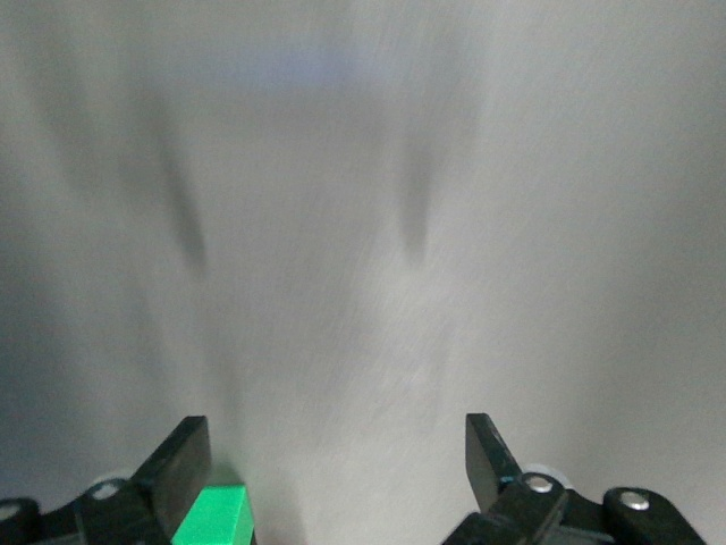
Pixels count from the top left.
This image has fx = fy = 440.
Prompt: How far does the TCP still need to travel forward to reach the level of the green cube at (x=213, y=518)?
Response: 5 cm

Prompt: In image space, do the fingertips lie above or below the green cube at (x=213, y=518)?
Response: above

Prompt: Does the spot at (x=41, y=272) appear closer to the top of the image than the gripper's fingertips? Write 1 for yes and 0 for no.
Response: 1

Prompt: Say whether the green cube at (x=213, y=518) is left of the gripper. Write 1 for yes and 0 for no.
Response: 1

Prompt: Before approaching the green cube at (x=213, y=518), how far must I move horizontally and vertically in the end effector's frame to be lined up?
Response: left by 7 cm; down by 6 cm

